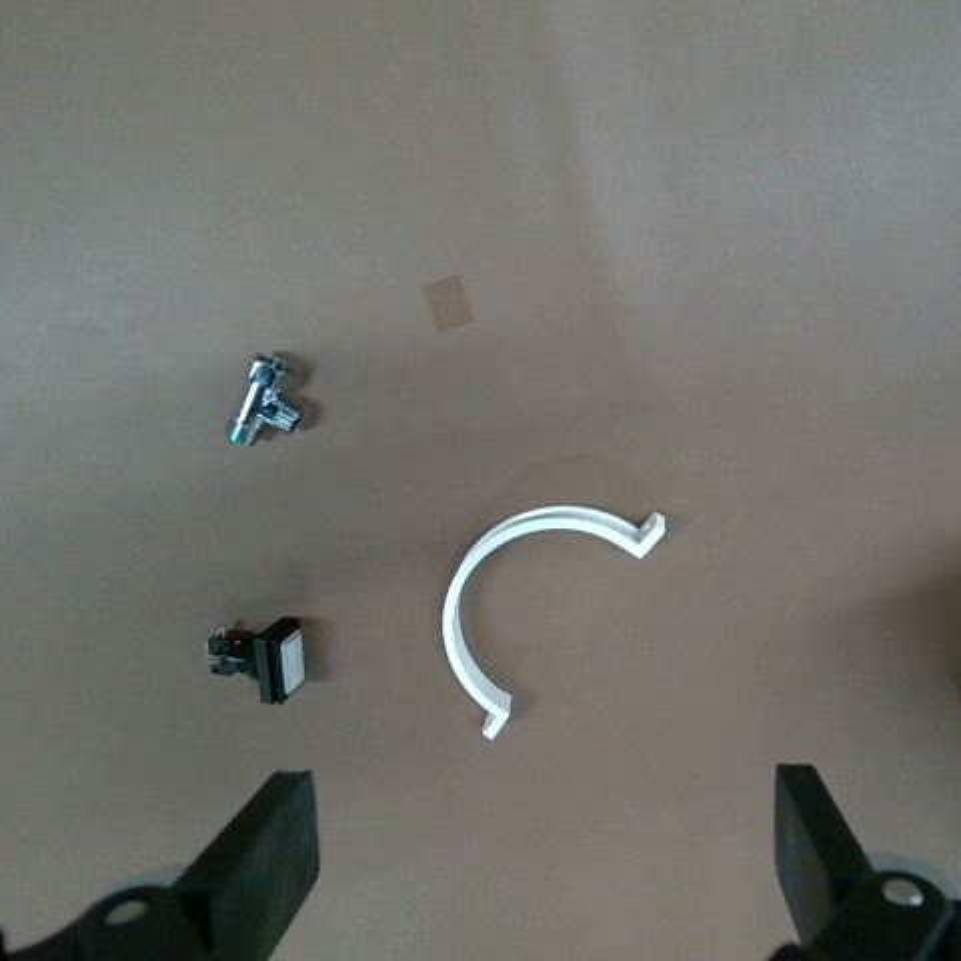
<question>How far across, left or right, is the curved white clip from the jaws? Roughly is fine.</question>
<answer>Right 8 mm</answer>
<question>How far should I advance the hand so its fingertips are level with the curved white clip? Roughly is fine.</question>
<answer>347 mm</answer>
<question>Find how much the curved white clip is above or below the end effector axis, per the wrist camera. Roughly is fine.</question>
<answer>Up 11 mm</answer>
